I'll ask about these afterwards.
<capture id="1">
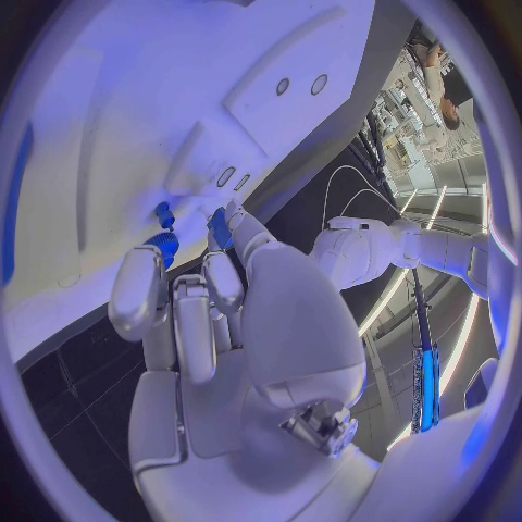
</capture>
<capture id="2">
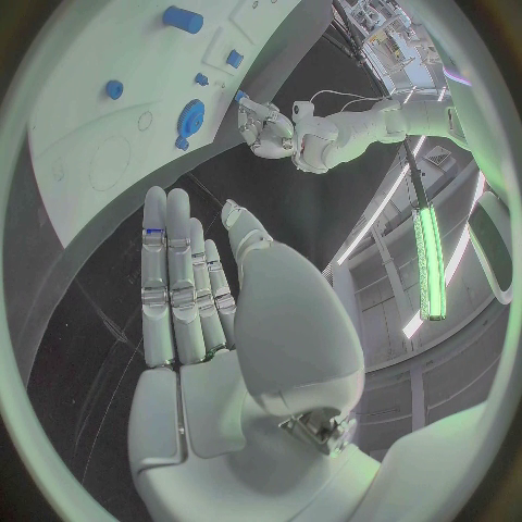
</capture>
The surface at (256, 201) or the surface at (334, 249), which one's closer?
The surface at (256, 201).

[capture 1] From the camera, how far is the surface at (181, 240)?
About 0.199m.

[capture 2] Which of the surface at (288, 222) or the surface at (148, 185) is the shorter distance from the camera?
The surface at (148, 185).

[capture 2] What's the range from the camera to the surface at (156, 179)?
About 0.240m.

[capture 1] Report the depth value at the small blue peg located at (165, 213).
About 0.112m.

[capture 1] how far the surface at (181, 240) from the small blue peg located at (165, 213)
About 0.092m.

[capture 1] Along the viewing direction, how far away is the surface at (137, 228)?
About 0.106m.

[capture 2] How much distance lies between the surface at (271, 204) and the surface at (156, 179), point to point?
About 0.914m.

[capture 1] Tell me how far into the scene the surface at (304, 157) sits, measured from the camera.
About 0.272m.

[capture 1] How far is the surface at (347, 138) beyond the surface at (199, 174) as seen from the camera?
About 0.255m.

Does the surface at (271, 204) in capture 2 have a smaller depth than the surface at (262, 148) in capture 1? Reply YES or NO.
NO.

